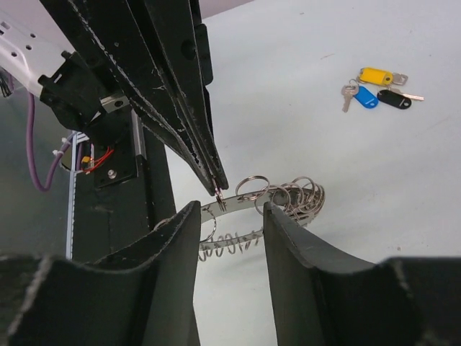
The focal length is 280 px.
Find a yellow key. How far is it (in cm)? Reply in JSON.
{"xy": [370, 75], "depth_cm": 43.5}
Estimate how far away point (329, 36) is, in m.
0.51
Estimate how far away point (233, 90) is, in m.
0.50
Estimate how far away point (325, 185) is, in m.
0.37
